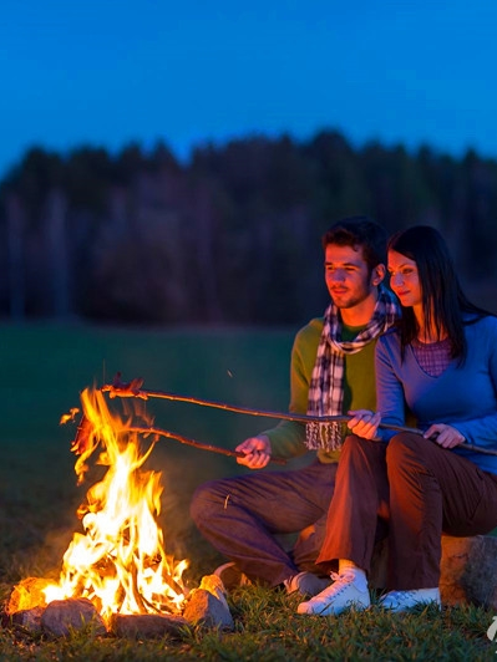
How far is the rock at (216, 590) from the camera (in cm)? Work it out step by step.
Opposite edges: (199, 585), (230, 608)
Physical size ≈ 17.2 cm
Apparent size = √((230 − 199)² + (608 − 585)²) = 39 px
Focal length ≈ 970 px
Depth = focal length × physical size ÷ apparent size = 970 × 17.2 ÷ 39 = 427.8 cm
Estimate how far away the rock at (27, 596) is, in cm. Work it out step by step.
Opposite edges: (4, 611), (55, 582)
Physical size ≈ 26.0 cm
Apparent size = √((55 − 4)² + (611 − 582)²) = 59 px
Depth = focal length × physical size ÷ apparent size = 970 × 26.0 ÷ 59 = 427.5 cm
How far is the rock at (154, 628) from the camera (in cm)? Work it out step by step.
Opposite edges: (110, 626), (188, 626)
Physical size ≈ 32.0 cm
Apparent size = 188 − 110 = 78 px
Depth = focal length × physical size ÷ apparent size = 970 × 32.0 ÷ 78 = 397.9 cm
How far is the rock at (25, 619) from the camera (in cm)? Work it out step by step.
Opposite edges: (7, 620), (41, 620)
Physical size ≈ 14.2 cm
Apparent size = 41 − 7 = 34 px
Depth = focal length × physical size ÷ apparent size = 970 × 14.2 ÷ 34 = 405.1 cm
